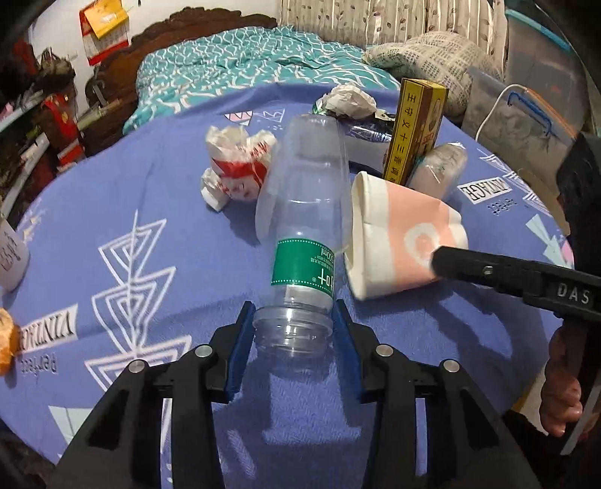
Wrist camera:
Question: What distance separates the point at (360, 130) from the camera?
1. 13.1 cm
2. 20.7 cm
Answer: 2

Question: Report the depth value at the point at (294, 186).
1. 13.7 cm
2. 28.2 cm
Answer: 1

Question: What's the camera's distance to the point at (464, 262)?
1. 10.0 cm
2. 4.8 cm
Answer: 1

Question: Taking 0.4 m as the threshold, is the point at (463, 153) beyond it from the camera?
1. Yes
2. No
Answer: 2

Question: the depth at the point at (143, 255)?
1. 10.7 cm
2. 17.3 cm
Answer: 2

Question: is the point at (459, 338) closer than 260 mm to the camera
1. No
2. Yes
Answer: 2

